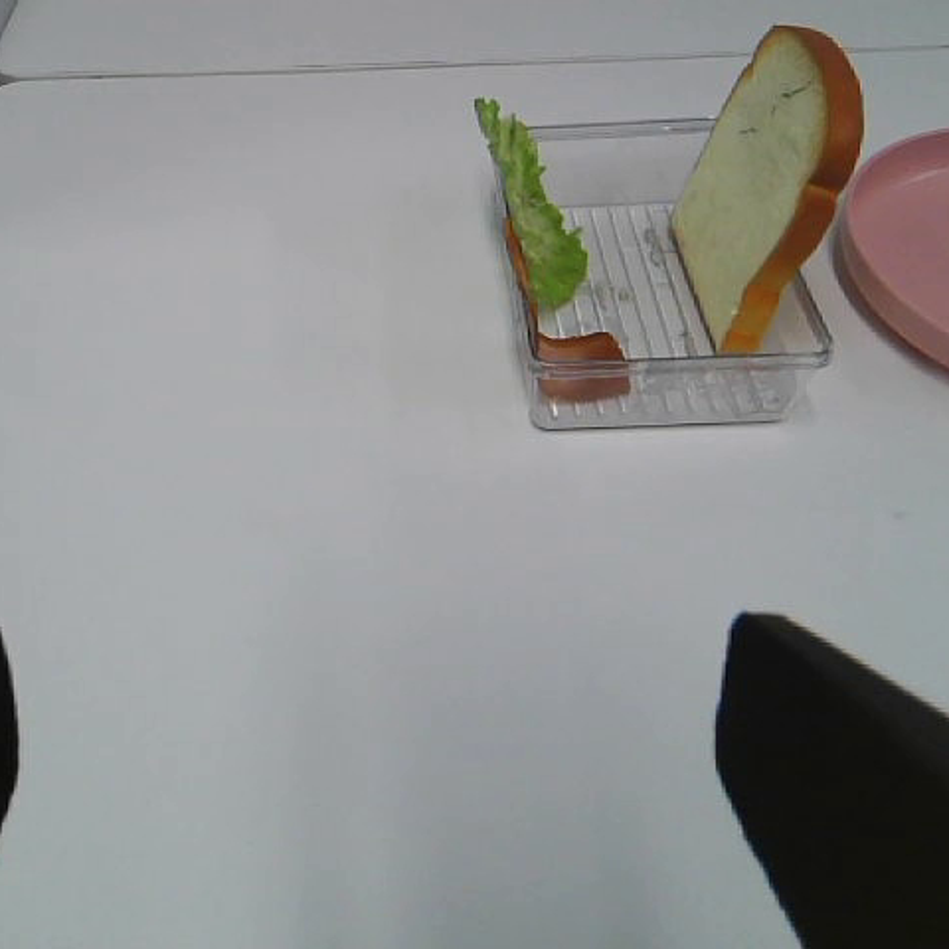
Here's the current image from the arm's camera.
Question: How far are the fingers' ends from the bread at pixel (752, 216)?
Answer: 41.4 cm in a straight line.

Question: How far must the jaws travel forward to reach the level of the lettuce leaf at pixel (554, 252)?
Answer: The lettuce leaf at pixel (554, 252) is 40.6 cm ahead.

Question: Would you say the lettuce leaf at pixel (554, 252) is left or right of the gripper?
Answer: Confirmed: right.

